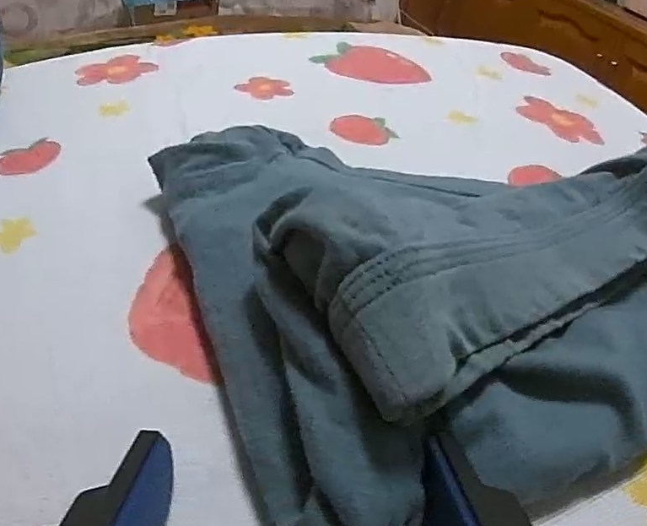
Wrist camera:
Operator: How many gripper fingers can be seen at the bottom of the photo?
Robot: Two gripper fingers can be seen.
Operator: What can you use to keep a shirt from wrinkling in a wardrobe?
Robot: A clothes hanger
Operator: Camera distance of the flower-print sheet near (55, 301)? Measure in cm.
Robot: 15.3 cm
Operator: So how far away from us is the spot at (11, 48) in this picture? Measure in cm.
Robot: 154.8 cm
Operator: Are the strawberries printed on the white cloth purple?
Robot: No, the printed strawberries are red with green leaves.
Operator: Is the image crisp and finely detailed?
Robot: No, it looks somewhat soft and grainy, though the main shapes are clear.
